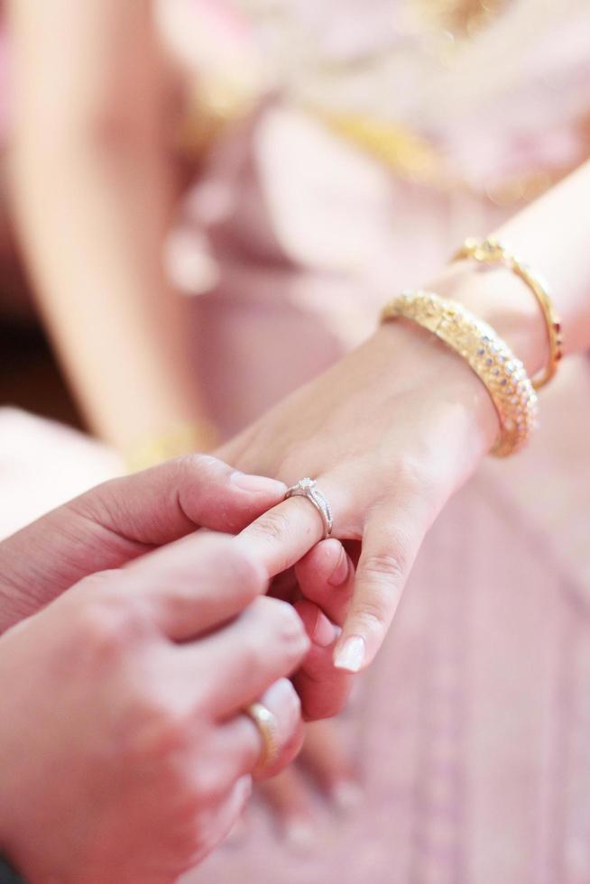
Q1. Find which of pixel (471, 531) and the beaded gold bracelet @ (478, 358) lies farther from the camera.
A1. Pixel (471, 531).

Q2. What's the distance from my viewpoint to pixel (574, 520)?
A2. Approx. 521 mm.

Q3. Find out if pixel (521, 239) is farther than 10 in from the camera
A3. Yes.

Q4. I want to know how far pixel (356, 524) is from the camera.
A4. Approx. 379 mm.

